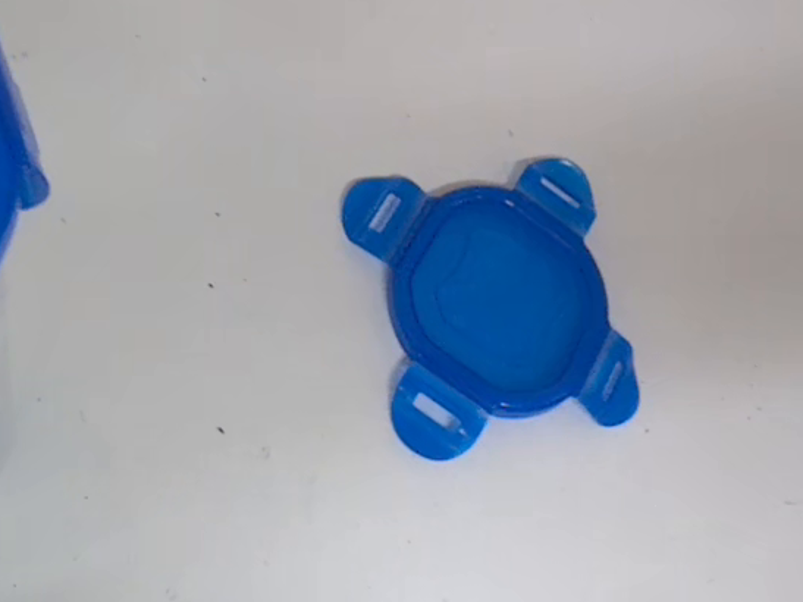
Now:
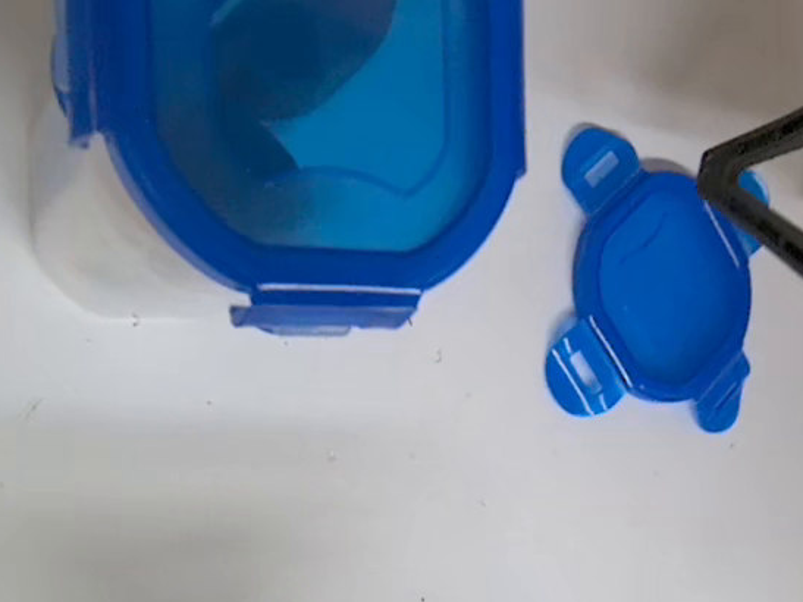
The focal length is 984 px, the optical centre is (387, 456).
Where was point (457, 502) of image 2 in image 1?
[334, 596]
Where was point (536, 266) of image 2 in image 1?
[348, 328]
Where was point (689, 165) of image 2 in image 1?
[489, 178]
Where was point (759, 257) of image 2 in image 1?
[590, 233]
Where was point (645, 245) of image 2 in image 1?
[457, 267]
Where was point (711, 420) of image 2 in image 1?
[607, 413]
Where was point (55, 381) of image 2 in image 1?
out of view
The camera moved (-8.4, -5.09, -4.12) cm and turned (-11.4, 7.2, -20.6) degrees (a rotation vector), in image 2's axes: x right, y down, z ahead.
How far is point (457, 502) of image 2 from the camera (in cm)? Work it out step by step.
In image 1: (334, 596)
Lens distortion: small, but non-square pixels can throw off triangulation
Estimated depth ≈ 35.5 cm
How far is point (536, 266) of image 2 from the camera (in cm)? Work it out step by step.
In image 1: (348, 328)
Lens distortion: small, but non-square pixels can throw off triangulation
Estimated depth ≈ 36.8 cm
